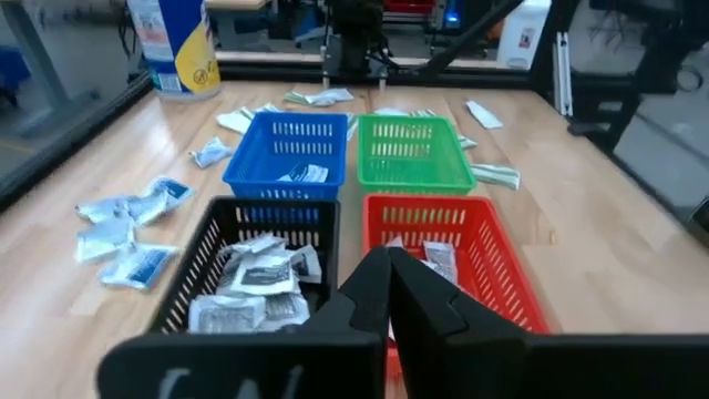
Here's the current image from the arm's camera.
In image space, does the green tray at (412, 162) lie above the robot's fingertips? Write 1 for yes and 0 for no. 1
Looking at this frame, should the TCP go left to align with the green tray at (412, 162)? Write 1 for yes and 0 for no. 0
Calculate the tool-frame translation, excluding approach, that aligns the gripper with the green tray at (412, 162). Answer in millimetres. right by 60 millimetres / down by 54 millimetres
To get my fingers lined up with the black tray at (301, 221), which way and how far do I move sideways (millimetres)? left by 61 millimetres
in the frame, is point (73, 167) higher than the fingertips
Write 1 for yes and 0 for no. 1
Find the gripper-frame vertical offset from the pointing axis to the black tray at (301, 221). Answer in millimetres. down by 68 millimetres
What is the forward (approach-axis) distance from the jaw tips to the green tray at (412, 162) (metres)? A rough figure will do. around 0.36 metres
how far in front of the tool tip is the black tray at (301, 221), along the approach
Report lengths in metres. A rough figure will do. around 0.20 metres
